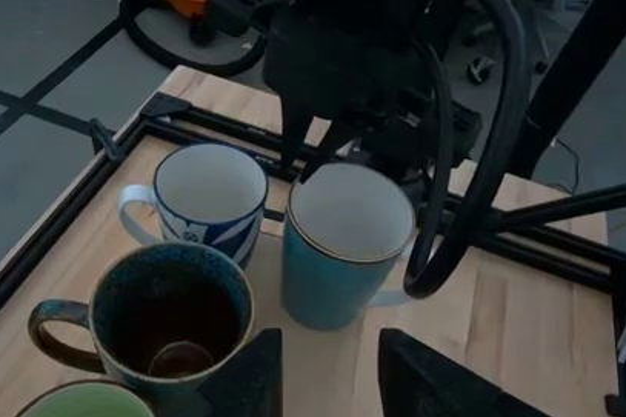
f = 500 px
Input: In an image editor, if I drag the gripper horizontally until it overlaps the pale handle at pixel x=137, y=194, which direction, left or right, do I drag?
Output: left
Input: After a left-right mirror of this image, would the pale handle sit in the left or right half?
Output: right
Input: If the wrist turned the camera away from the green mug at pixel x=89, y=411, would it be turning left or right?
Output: right
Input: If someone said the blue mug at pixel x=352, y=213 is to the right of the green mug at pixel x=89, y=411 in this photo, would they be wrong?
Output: no
